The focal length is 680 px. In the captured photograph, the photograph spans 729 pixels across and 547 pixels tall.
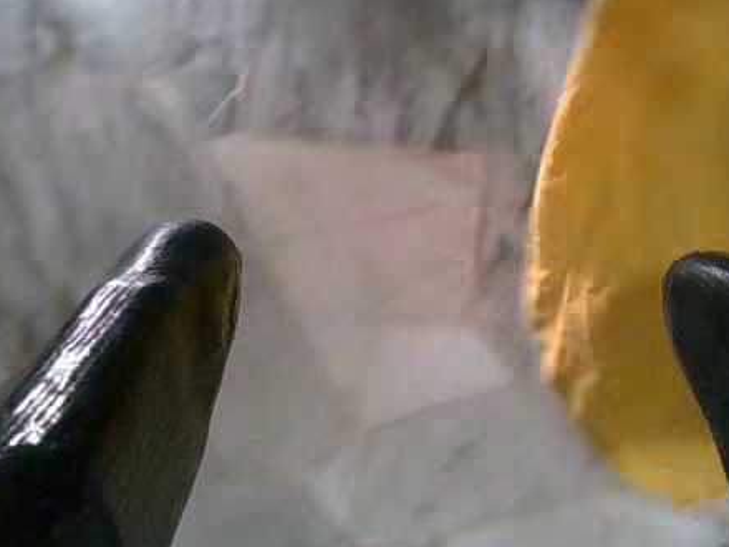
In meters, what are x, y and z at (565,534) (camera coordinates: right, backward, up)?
(0.192, -0.635, -0.247)

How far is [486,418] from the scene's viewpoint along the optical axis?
0.67 metres

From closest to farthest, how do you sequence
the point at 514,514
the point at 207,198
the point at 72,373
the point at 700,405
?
1. the point at 72,373
2. the point at 700,405
3. the point at 514,514
4. the point at 207,198

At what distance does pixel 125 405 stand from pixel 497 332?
2.136 ft

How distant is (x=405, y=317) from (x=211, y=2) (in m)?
0.48

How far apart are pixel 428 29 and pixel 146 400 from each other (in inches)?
32.22

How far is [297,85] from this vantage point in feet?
2.64

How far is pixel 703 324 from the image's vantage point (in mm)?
88

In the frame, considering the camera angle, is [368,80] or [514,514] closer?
[514,514]

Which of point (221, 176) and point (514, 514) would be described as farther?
point (221, 176)

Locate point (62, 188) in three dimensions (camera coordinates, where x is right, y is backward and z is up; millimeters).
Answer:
(-355, -805, 102)

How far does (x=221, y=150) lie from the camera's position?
2.588 feet

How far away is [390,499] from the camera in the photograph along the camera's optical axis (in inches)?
25.95

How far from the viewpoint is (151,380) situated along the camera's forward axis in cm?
6.9

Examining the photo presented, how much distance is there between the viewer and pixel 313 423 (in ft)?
2.25

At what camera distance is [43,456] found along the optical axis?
5.8cm

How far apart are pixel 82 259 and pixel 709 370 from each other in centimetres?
77.9

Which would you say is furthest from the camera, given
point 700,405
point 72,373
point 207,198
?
point 207,198

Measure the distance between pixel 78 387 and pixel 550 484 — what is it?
65.1 cm

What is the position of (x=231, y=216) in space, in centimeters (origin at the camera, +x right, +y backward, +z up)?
(-14.9, -76.2, 6.5)

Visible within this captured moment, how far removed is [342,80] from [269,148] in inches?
4.84

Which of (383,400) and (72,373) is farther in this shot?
(383,400)

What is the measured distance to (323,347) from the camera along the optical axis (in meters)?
0.70
